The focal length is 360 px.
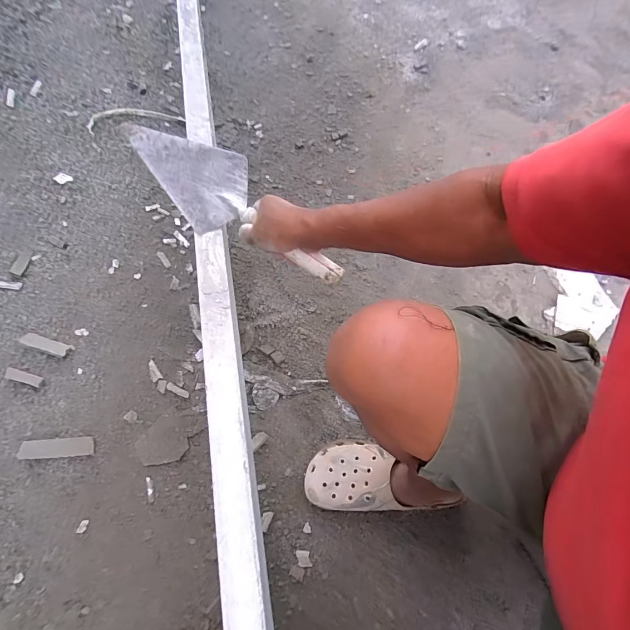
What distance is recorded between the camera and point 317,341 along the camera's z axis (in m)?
0.766

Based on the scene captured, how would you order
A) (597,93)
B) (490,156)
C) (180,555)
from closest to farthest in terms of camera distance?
(180,555) < (490,156) < (597,93)

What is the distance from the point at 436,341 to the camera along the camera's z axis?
0.309 metres

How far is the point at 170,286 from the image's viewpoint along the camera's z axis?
804 mm

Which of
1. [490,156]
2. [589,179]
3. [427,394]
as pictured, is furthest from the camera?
[490,156]

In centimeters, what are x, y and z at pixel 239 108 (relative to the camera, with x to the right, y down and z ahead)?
(-20.9, -57.1, 106.4)

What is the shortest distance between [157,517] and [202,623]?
0.175 metres

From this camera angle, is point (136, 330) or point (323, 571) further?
point (136, 330)

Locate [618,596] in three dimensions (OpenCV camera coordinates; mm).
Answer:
(205, 190, 227)

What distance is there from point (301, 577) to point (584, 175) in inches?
25.75

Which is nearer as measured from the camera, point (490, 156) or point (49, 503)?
point (49, 503)

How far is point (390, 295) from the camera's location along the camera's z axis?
820mm

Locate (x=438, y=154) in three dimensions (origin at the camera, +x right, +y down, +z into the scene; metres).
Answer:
(0.324, -0.414, 0.967)

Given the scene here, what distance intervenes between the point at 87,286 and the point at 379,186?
27.69 inches

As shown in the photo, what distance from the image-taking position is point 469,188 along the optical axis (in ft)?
1.076

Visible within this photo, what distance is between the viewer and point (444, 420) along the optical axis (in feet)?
1.014

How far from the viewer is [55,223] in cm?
85.2

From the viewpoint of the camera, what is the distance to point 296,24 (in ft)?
3.982

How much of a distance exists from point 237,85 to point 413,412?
1.133m

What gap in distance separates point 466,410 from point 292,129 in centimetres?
94.4

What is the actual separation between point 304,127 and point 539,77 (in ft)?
2.324

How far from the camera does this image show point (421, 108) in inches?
41.03

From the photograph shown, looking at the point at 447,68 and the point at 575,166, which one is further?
the point at 447,68
